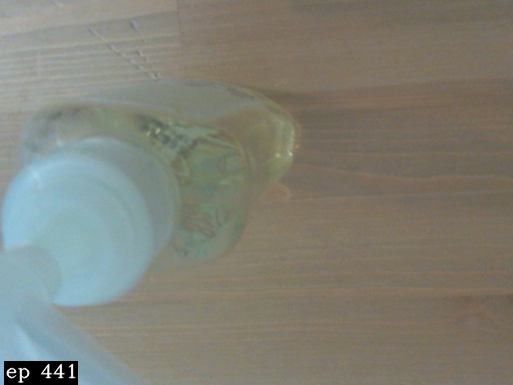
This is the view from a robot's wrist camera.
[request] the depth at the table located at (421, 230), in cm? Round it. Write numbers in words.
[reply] twenty-four centimetres
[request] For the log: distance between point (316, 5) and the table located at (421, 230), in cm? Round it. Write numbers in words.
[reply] ten centimetres
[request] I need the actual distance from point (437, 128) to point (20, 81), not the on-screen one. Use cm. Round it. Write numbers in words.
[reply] eighteen centimetres
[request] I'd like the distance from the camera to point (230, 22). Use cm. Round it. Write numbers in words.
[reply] twenty-three centimetres
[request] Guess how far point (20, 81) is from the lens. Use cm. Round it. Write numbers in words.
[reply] twenty-four centimetres
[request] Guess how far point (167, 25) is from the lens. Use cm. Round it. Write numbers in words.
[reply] twenty-three centimetres
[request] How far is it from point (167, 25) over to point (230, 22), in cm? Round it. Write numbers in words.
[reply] three centimetres
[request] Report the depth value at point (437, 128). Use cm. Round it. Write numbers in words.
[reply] twenty-three centimetres
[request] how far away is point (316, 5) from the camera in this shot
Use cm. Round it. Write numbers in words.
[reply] twenty-three centimetres
